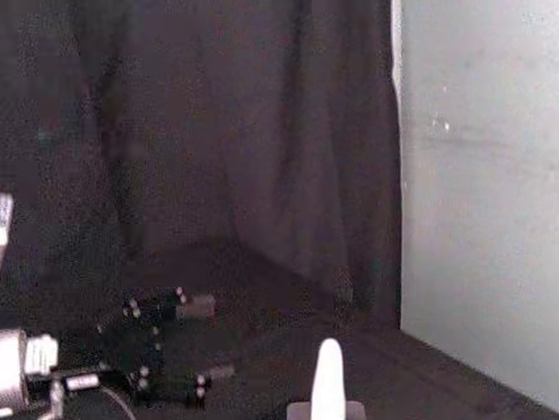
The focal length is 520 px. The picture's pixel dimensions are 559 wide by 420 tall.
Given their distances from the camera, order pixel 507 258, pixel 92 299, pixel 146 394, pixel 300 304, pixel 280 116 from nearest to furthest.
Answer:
pixel 146 394 < pixel 300 304 < pixel 92 299 < pixel 507 258 < pixel 280 116

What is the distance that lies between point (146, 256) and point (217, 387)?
40.6 centimetres

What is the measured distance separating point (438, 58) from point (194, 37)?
39.0 centimetres

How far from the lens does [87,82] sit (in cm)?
76.6

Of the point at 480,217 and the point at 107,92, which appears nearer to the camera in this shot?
the point at 107,92

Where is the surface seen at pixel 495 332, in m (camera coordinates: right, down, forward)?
(0.367, 0.208, 0.866)

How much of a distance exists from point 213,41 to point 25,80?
0.281 meters

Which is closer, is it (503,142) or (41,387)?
(41,387)

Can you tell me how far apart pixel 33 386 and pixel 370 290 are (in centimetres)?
71.4

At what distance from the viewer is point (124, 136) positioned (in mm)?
818

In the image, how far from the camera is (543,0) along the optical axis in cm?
67.6

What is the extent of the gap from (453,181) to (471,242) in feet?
0.357

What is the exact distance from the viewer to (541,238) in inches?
29.91

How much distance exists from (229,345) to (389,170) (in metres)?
0.458

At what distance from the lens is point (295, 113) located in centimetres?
90.4

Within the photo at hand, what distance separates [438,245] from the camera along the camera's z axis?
925mm

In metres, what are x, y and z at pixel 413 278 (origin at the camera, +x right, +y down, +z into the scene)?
(0.260, 0.133, 0.995)

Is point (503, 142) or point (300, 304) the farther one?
point (503, 142)

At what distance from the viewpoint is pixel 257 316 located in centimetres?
67.3

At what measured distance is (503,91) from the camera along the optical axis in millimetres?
755

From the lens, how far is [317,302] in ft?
2.291

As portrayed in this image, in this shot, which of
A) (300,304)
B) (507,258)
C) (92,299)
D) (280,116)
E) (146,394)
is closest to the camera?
(146,394)

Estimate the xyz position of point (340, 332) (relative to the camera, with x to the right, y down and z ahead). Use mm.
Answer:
(73, 148, 619)
